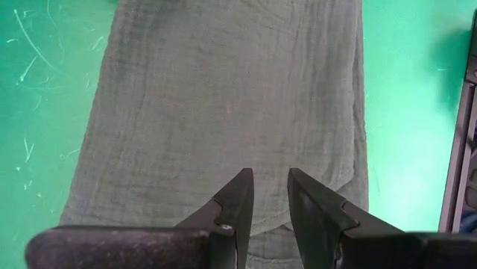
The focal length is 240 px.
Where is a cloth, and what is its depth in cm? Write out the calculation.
Pixel: (231, 93)
Edges: (86, 134), (364, 134)
Size in pixels = 364 − 86 = 278 px
Real size ≈ 20.9 cm
Depth = focal length × real size / size in pixels = 240 × 20.9 / 278 = 18.0 cm
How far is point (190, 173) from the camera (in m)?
0.18
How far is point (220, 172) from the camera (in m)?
0.18
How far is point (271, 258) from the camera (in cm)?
17.3
